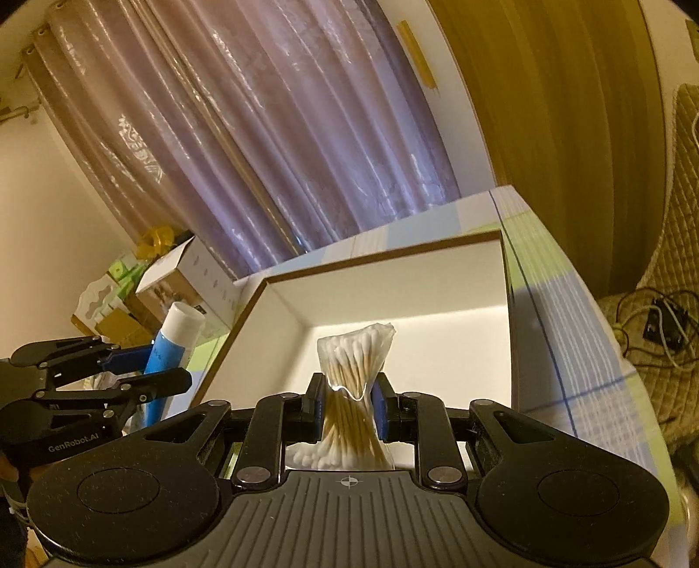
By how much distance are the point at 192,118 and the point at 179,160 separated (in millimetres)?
244

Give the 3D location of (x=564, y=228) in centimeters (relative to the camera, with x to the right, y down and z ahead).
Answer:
(50.2, -17.2, 62.6)

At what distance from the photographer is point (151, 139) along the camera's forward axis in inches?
51.15

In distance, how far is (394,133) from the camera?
1290mm

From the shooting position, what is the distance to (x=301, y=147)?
54.28 inches

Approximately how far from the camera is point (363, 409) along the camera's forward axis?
0.407 feet

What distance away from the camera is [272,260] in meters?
1.701

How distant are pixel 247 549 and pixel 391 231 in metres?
0.643

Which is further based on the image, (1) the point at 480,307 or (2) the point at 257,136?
(2) the point at 257,136

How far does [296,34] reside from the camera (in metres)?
1.000

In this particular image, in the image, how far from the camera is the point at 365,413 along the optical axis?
0.123 m

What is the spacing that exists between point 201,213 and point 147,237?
1.417 feet

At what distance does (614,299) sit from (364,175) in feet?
3.896

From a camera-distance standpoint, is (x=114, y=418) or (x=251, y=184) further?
(x=251, y=184)

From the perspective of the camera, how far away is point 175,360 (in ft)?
0.647

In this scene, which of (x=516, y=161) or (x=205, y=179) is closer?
(x=516, y=161)

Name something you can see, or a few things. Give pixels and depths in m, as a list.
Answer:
- pale striped worktop [564, 315]: 0.334 m

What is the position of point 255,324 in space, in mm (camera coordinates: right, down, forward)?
(-134, 32, 457)
